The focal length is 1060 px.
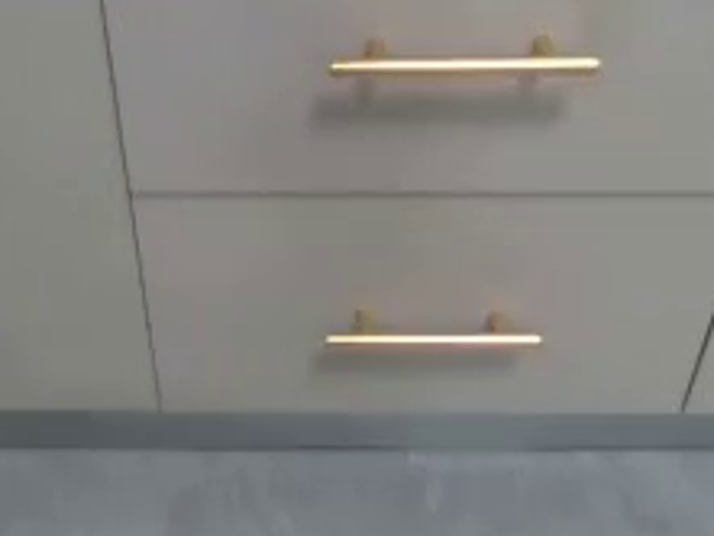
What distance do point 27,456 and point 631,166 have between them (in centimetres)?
55.6

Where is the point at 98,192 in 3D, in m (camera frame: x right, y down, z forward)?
(-0.170, -0.050, 0.685)

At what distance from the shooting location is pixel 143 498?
2.863ft

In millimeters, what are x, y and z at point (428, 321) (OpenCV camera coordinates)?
(50, 38, 767)

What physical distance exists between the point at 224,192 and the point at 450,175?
0.15m

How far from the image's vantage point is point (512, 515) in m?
0.87

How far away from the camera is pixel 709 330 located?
776 mm

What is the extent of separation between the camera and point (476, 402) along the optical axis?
33.23 inches

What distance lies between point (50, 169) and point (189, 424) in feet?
1.02

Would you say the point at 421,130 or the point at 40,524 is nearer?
the point at 421,130

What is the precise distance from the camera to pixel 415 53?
617 mm

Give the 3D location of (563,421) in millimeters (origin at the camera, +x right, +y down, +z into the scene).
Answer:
(173, 130, 911)

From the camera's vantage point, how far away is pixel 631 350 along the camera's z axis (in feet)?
2.59

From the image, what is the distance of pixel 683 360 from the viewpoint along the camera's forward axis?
31.40 inches

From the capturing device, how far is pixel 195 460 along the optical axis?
0.90m

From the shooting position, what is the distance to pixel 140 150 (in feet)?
2.17

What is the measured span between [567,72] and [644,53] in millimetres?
47

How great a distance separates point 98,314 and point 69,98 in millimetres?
190

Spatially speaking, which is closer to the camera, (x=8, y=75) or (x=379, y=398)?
(x=8, y=75)

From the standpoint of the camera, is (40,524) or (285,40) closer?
(285,40)

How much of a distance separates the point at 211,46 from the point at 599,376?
393 mm
